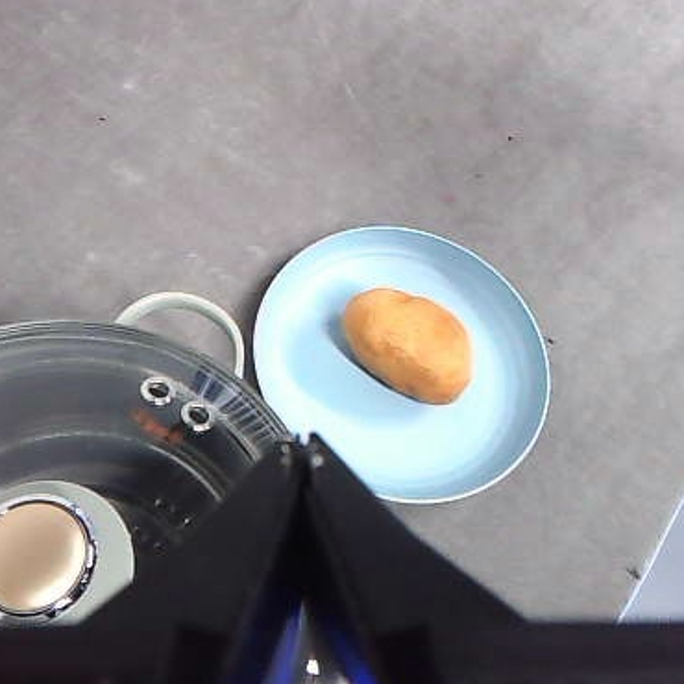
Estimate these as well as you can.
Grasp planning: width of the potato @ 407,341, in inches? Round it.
2
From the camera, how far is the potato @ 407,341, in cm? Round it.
53
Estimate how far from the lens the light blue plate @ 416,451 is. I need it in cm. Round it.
55
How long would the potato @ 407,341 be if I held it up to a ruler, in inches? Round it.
4
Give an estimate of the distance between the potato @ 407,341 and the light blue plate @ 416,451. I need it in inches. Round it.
3
